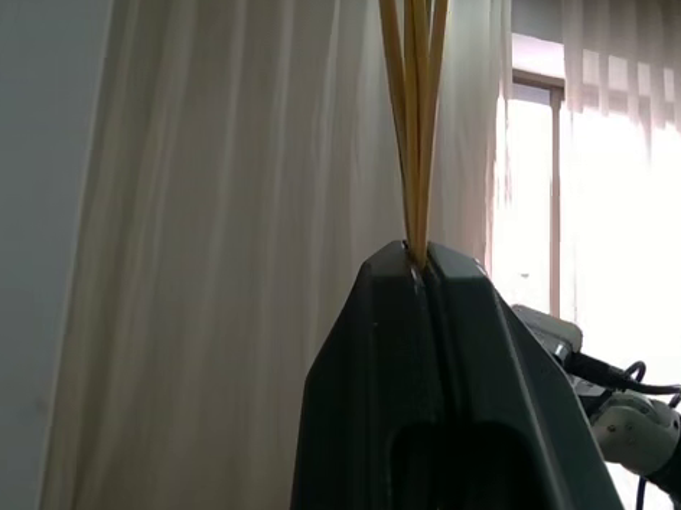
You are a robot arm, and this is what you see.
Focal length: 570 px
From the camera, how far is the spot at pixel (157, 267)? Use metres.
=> 1.187 m.
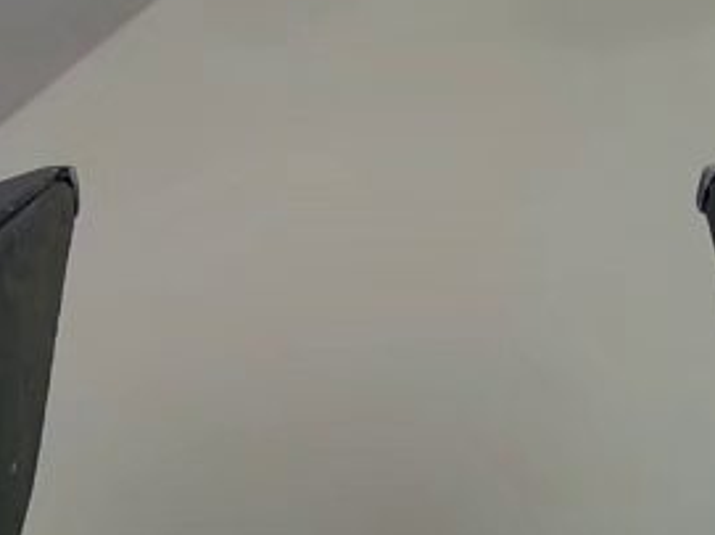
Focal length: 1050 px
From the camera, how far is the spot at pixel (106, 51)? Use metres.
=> 0.412 m.
